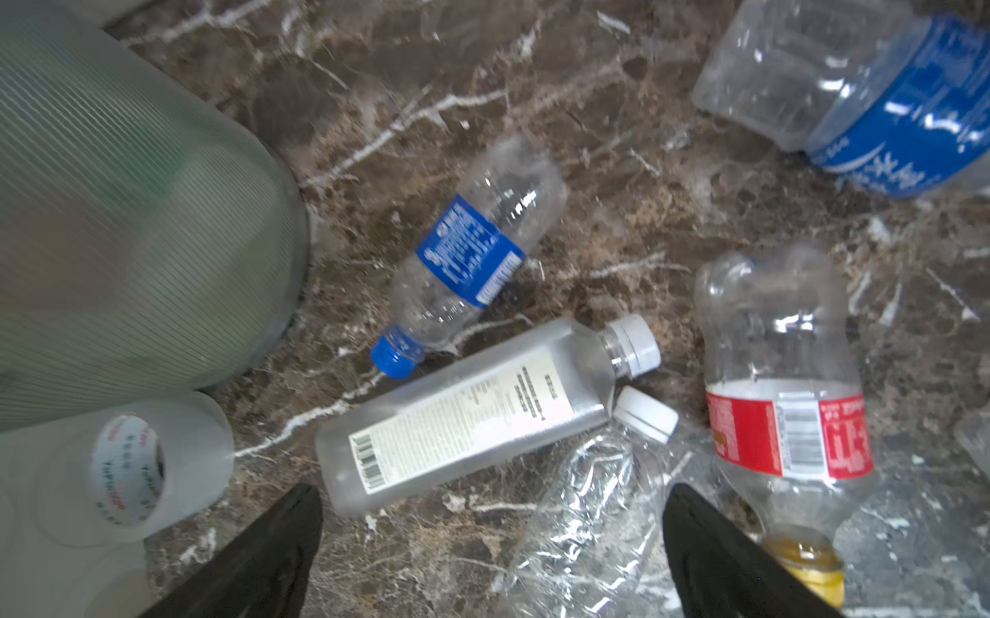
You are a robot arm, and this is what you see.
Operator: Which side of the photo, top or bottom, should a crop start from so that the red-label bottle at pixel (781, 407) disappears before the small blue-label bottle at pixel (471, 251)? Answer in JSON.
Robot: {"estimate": "bottom"}
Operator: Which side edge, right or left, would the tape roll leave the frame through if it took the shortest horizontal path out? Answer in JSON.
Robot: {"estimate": "left"}
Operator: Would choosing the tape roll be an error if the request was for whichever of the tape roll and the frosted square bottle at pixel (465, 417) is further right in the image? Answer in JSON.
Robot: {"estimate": "yes"}
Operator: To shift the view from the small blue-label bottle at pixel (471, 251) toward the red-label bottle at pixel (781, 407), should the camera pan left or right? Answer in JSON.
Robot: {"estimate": "right"}
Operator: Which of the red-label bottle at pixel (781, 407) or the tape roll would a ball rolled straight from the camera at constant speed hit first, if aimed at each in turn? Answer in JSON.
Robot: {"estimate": "the red-label bottle"}
